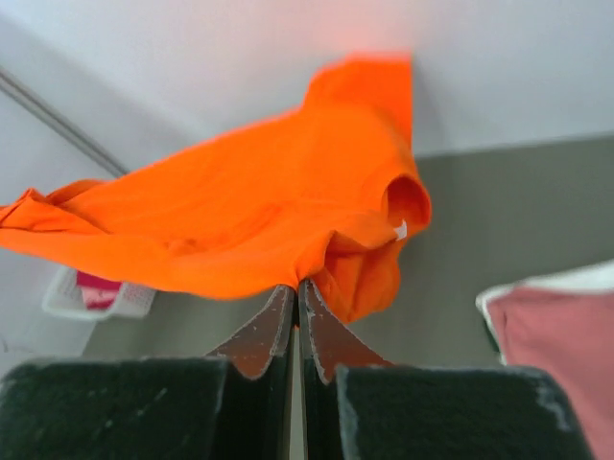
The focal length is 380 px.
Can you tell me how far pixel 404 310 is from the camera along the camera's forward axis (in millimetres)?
557

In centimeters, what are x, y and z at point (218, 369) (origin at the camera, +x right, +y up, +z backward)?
(-0.8, -1.2, -3.3)

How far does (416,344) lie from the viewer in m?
0.53

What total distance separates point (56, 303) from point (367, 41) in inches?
32.38

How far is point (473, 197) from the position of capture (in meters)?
0.60

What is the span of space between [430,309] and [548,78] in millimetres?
359

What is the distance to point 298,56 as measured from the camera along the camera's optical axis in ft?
1.86

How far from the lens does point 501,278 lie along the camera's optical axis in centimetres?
52.1

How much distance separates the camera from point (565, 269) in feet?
1.61

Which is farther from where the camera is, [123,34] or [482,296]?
[123,34]

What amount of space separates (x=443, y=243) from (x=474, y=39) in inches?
11.30

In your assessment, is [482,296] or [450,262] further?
[450,262]

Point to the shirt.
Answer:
[241, 212]

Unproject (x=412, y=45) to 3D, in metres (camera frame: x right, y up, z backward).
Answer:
(0.144, 0.258, -0.513)

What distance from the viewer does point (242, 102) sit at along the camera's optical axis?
68.0cm

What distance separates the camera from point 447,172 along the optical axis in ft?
2.11

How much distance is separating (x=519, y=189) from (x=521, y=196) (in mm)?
15

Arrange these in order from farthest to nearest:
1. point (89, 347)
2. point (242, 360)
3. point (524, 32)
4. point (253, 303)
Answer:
point (89, 347), point (253, 303), point (524, 32), point (242, 360)
